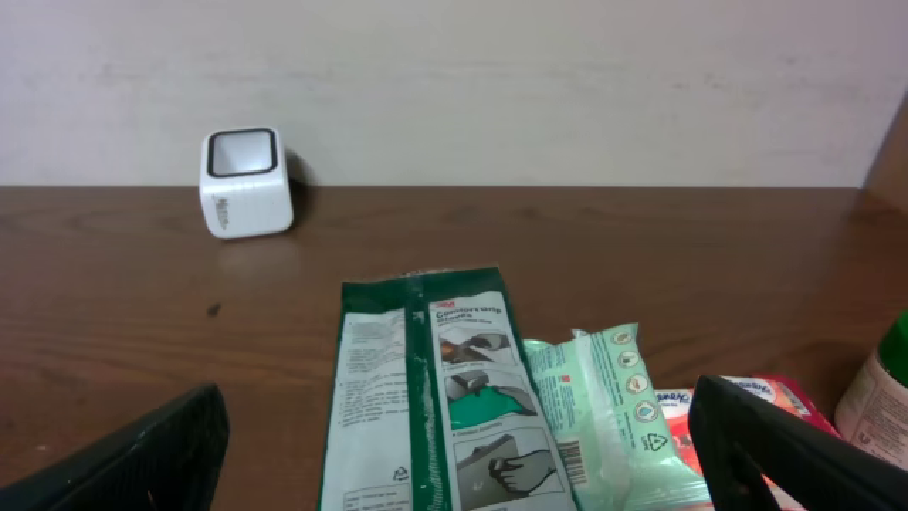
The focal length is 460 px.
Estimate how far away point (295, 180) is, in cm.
60.8
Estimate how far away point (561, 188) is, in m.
0.612
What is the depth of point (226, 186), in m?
0.462
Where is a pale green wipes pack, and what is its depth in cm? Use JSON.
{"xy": [629, 473], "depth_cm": 22.6}
